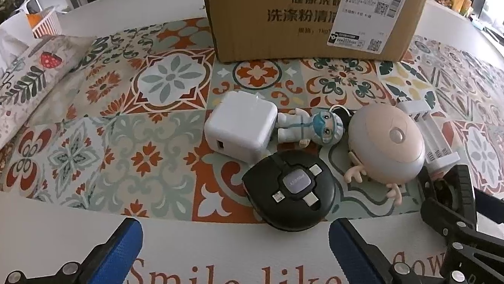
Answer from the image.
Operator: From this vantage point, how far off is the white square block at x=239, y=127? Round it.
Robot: 16 cm
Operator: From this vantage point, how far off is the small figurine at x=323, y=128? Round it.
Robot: 16 cm
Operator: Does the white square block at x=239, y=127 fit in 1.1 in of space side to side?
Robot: nope
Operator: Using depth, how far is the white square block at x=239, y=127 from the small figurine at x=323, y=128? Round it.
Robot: 6 cm
